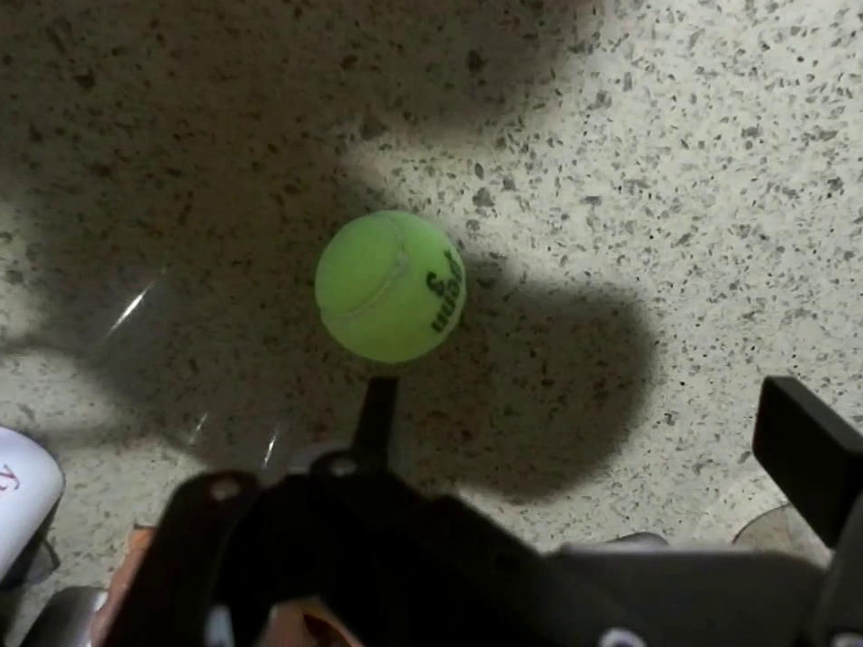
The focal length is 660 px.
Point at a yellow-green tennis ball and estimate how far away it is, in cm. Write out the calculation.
Pixel: (389, 270)
Edges: (343, 345), (436, 229)
Span in the image = sqrt((436 - 343)^2 + (345 - 229)^2) = 149 px
Actual span ≈ 6.4 cm
Distance from the camera = focal length * actual span / span in the image = 660 * 6.4 / 149 = 28.3 cm
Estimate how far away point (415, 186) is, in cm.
30.8
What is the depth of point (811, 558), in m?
0.385
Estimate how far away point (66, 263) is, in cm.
33.2
